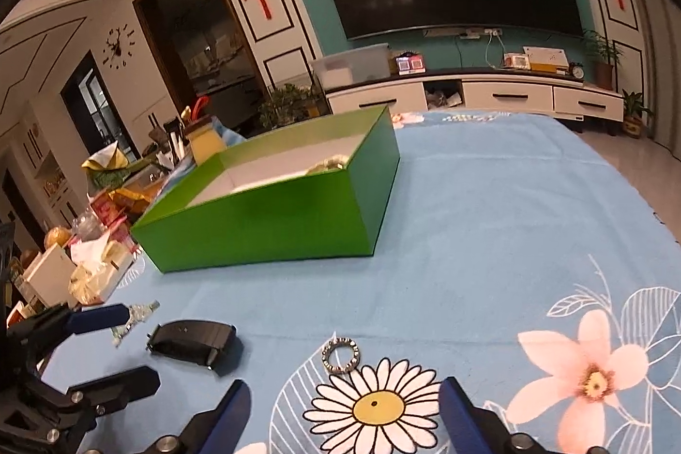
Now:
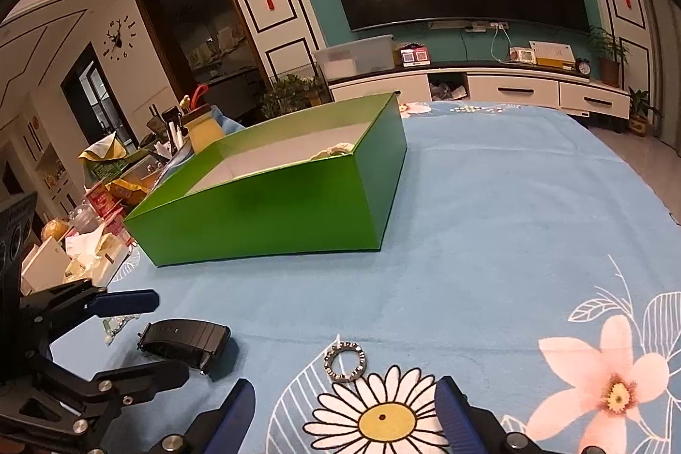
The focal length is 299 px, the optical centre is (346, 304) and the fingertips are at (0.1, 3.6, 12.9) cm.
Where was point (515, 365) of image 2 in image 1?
[496, 356]
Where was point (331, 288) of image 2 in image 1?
[328, 291]
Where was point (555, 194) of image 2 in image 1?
[540, 199]
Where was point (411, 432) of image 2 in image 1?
[400, 417]
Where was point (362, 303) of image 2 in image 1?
[356, 303]
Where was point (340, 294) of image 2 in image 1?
[337, 296]
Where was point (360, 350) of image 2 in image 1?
[354, 345]
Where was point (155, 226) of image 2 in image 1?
[159, 235]
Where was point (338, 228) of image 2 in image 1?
[333, 236]
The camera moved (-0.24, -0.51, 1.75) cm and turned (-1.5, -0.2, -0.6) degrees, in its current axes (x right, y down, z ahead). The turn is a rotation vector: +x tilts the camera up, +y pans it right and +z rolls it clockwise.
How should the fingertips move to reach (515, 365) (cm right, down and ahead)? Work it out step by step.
In image 1: (496, 356)
Lens distortion: too large to triangulate
Depth ≈ 12.7 cm
Right of the camera ≈ 8.3 cm
Down from the camera ≈ 3.0 cm
From the fingertips = (right, down, depth) - fingertips = (8.3, 3.0, 12.7) - (0.1, 3.6, 12.9) = (8.2, -0.6, -0.2) cm
If I closed now, would that point be between the fingertips? no
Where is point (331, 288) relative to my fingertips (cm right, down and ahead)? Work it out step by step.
In image 1: (328, 291)
Lens distortion: small
With the camera's turn undone = (328, 291) rotated by (1.5, 0.2, 0.6) degrees = (329, 283)
Disparity in y = 283 - 288 = -5 px, too small to triangulate
Depth ≈ 19.7 cm
Right of the camera = (x - centre x) × depth / focal length = (331 - 346) × 19.7 / 299 = -1.0 cm
Down from the camera = (y - centre y) × depth / focal length = (288 - 304) × 19.7 / 299 = -1.1 cm
From the fingertips = (right, down, depth) - fingertips = (-1.0, -1.1, 19.7) - (0.1, 3.6, 12.9) = (-1.1, -4.7, 6.8) cm
If I closed now, would that point be between the fingertips? no
